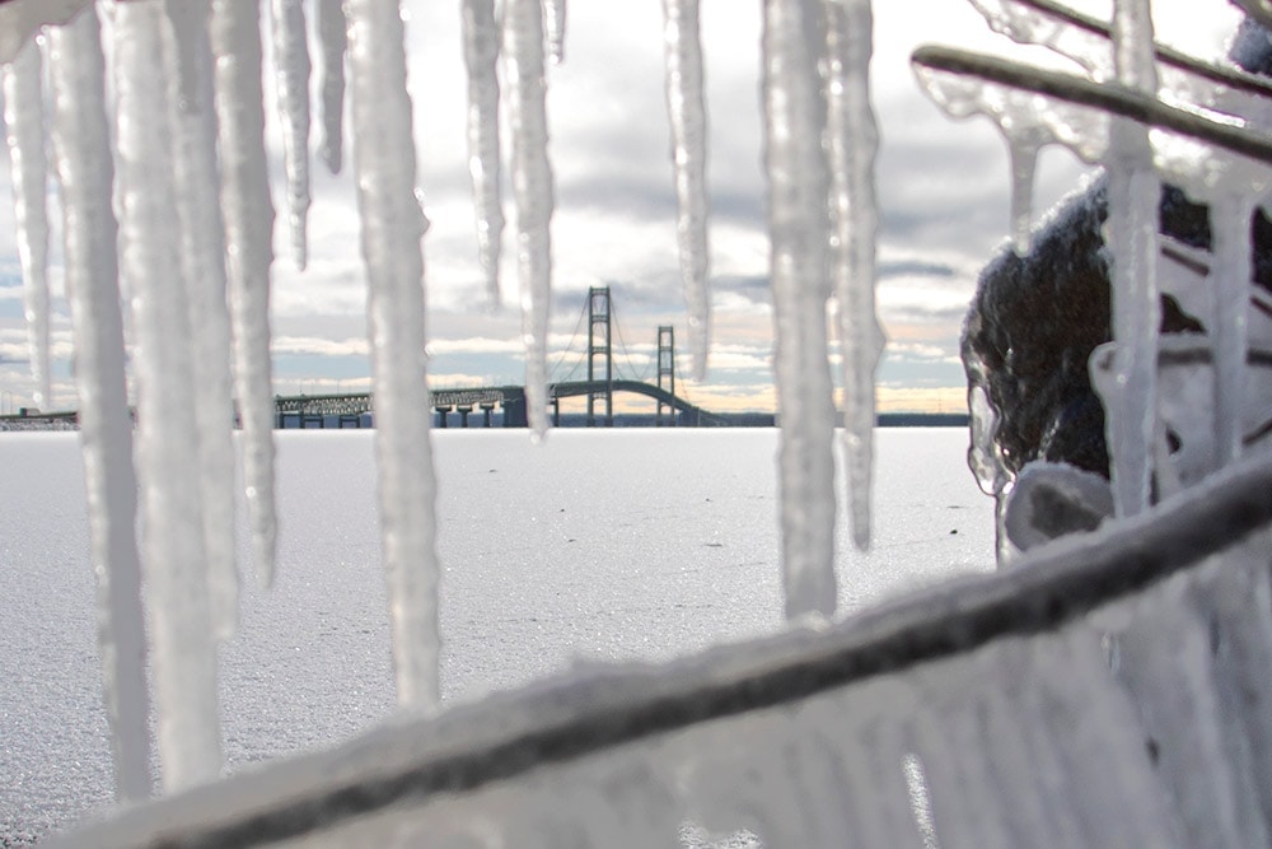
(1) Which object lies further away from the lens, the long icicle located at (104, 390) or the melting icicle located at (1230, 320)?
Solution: melting icicle
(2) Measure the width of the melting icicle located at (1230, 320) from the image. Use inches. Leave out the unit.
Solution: 0.6
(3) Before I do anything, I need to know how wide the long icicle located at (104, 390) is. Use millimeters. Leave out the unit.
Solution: 19
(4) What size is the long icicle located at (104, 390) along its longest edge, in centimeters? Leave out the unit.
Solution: 33.6
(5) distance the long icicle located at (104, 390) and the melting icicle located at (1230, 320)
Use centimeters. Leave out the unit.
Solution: 53.7
